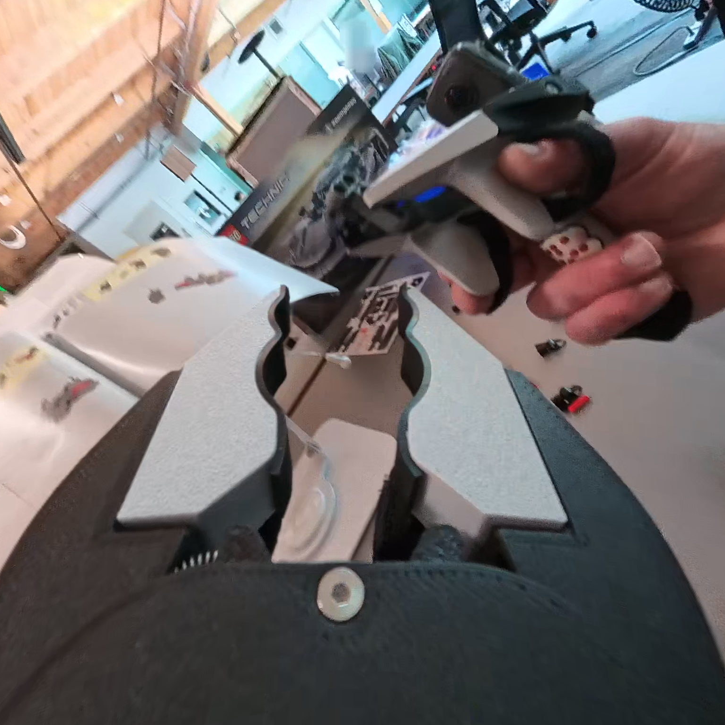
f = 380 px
Query: Straight-line distance, the spot at <483, 366> to the spot at <69, 270>? Answer in cm.
Result: 53.5 centimeters
Query: From the camera, how far is the spot at <294, 334>? Answer in cm.
Result: Its depth is about 107.7 centimeters.
Query: What's the depth of the spot at <508, 7> in this frame? Answer in cm.
Result: 275.5 centimeters or so.
Query: Please tell me the depth of the spot at <173, 413> as seen from the camera. Answer in cm.
Result: It's roughly 8.0 centimeters from the lens.
